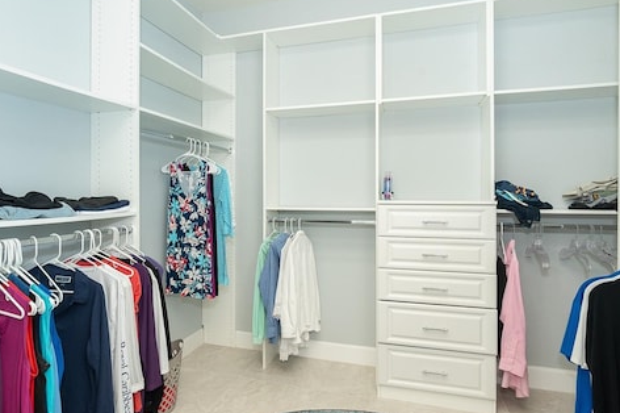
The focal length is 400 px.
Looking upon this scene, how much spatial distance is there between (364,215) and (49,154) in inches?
87.2

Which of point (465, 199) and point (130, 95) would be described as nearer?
point (130, 95)

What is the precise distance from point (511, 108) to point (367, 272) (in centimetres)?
155

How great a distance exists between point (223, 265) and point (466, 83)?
2.24m

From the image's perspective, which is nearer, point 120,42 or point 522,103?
point 120,42

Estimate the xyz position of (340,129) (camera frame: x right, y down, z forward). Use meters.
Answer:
(0.23, -0.62, 3.20)

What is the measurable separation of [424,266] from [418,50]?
1.61 metres

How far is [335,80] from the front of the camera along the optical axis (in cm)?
321

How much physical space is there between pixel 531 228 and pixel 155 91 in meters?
2.74

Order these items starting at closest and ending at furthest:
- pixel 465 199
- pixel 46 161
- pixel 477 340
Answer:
pixel 46 161, pixel 477 340, pixel 465 199

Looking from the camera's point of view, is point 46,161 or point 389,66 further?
point 389,66

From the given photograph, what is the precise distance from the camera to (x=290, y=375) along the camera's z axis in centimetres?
290

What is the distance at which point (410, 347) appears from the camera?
2.59 metres

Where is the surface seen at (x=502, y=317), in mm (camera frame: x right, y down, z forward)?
(1128, 658, 2514)

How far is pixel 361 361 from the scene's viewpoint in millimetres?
3166

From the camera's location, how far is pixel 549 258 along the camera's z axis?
9.51 feet

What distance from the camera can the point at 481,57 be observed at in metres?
2.85

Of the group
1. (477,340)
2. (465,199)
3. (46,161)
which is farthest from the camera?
(465,199)

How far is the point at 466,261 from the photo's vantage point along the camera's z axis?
2499mm

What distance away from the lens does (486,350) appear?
8.13 feet

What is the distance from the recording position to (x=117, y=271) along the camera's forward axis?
176 centimetres

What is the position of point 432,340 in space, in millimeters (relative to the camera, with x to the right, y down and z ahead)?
(740, 817, 2554)

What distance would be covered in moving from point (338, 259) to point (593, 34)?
2.30 meters
